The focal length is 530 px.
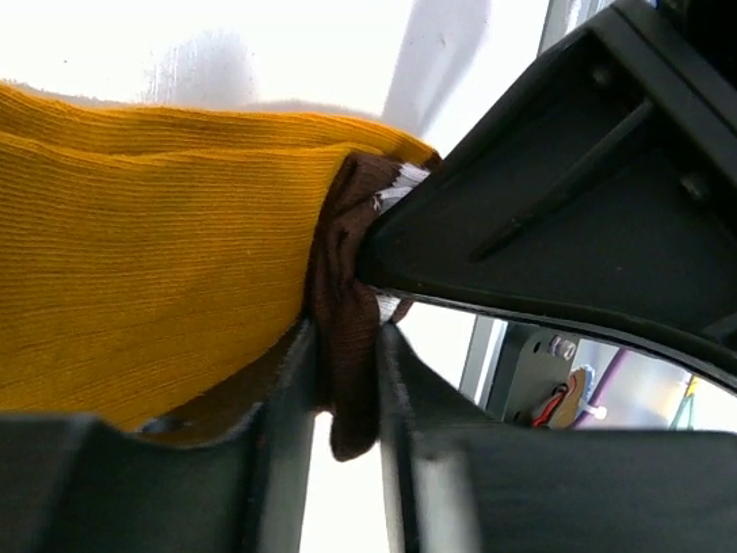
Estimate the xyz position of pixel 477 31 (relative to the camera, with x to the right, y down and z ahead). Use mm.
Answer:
(34, -76, 163)

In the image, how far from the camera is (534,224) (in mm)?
115

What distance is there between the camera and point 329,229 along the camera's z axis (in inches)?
5.18

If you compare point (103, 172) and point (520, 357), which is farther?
point (520, 357)

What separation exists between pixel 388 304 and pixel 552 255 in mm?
44

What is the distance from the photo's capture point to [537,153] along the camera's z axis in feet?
0.39

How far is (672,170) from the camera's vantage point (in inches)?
4.08

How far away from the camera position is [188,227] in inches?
4.34

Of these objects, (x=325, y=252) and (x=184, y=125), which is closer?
(x=184, y=125)

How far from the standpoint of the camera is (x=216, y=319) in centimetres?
12.3

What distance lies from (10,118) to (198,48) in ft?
0.12

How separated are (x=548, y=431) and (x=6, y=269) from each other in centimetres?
9.2

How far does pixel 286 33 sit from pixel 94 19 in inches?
1.63

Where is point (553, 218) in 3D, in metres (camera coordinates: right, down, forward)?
(0.040, -0.012, 0.114)

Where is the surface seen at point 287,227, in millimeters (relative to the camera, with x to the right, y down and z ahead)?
(-19, -12, 126)

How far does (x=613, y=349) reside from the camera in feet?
1.26

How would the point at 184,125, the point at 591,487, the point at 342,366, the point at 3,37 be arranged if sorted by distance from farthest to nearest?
the point at 342,366 → the point at 184,125 → the point at 3,37 → the point at 591,487

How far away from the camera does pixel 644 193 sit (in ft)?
0.35

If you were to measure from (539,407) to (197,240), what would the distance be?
0.24 metres

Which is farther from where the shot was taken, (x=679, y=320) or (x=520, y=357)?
(x=520, y=357)

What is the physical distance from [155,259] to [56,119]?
0.03 m

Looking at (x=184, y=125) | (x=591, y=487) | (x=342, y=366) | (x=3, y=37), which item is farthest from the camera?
(x=342, y=366)

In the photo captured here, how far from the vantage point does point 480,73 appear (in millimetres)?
171
